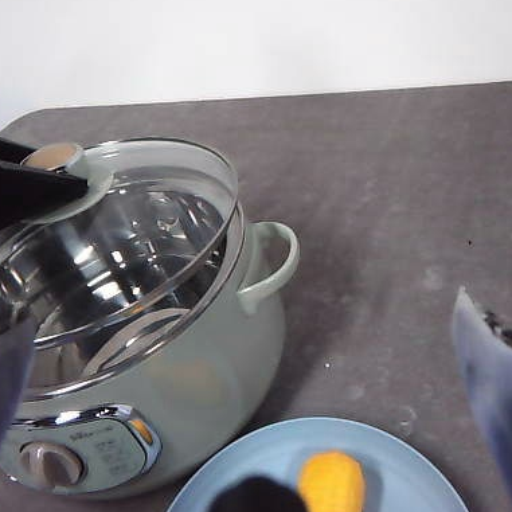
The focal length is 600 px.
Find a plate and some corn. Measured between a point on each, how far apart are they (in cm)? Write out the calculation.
Plate: pixel (409, 495), depth ≈ 38.0 cm
Corn: pixel (332, 487), depth ≈ 36.2 cm
Difference across the image ≈ 5.2 cm
Depth difference = 38.0 - 36.2 = 1.8 cm
Total distance = sqrt(difference across the image^2 + depth difference^2) = sqrt(5.2^2 + 1.8^2) = 5.5 cm
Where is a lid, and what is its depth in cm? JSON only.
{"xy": [78, 269], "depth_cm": 51.8}
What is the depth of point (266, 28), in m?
0.82
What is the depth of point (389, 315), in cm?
50.5
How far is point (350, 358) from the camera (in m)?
0.48
